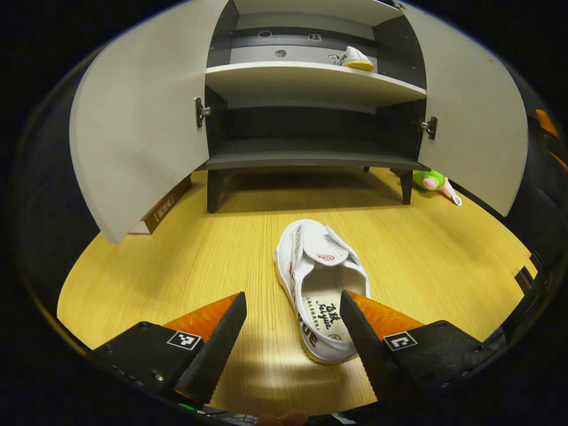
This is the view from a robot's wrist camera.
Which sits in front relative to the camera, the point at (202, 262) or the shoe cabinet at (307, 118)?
I'd say the point at (202, 262).

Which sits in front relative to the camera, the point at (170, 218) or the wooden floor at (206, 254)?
I'd say the wooden floor at (206, 254).

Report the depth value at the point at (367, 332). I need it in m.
Its depth is about 0.082 m.

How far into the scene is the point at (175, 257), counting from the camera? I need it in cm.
I'd estimate 29.5 cm.

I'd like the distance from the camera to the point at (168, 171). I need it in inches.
Approximately 8.3 in.

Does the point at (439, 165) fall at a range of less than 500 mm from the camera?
Yes

